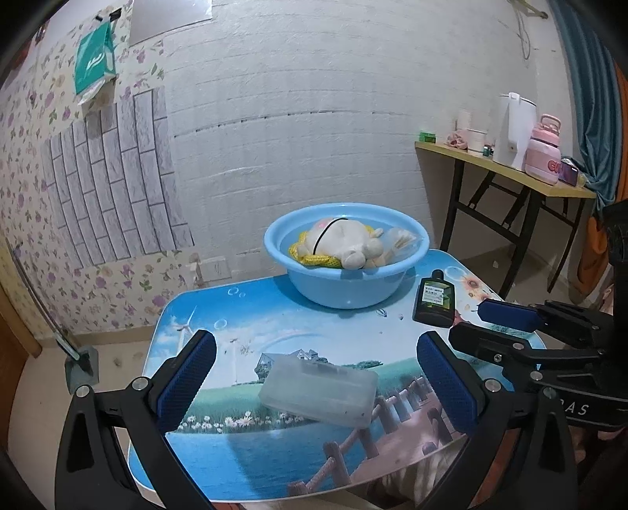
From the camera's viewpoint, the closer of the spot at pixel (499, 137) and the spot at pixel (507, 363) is the spot at pixel (507, 363).
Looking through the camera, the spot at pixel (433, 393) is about twenty-two centimetres away.
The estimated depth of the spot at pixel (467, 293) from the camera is thirty-five centimetres.
